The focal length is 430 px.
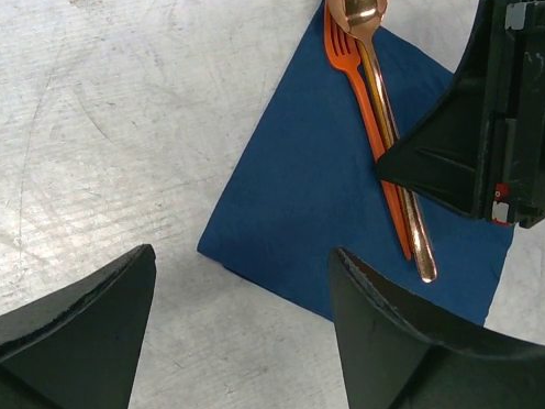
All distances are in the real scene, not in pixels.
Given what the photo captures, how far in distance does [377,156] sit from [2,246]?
22.9cm

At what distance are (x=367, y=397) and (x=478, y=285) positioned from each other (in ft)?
0.78

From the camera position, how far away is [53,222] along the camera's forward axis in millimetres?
233

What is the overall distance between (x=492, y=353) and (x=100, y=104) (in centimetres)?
24.0

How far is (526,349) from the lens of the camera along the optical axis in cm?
6.8

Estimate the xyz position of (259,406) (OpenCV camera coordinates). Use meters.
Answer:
(-0.008, 0.119, 0.255)

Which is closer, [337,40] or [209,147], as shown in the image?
[209,147]

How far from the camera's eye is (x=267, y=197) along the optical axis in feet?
0.88

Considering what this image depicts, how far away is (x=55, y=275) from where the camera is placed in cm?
23.1

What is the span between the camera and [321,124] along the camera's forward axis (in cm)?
28.3

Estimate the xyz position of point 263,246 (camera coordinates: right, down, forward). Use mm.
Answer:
(-6, 26, 263)

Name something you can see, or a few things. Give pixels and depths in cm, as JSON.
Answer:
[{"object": "copper spoon", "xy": [378, 90], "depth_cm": 28.8}, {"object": "orange fork", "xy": [369, 122], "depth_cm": 28.6}, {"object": "blue napkin", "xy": [314, 189], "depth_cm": 27.7}]

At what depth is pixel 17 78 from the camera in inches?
9.28

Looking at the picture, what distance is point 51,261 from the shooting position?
23.1 cm

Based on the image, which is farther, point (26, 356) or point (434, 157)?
point (434, 157)

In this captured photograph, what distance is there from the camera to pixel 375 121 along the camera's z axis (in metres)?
0.29

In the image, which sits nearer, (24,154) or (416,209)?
(24,154)

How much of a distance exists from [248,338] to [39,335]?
195mm
